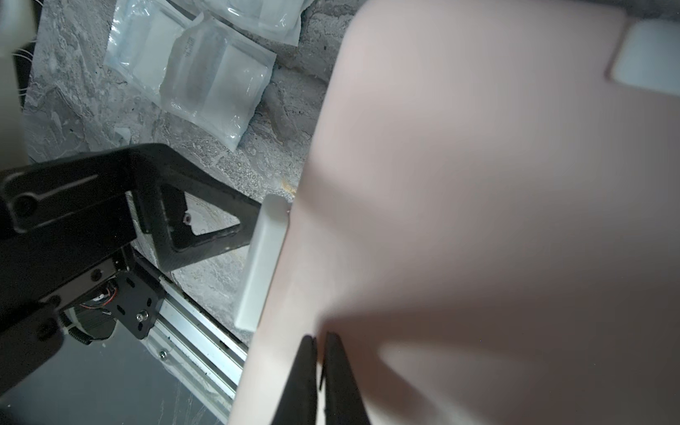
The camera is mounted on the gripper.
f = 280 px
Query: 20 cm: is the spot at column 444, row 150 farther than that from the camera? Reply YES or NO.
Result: NO
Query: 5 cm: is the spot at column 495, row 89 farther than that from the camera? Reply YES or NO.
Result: YES
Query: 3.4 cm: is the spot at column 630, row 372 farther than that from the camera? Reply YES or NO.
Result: YES
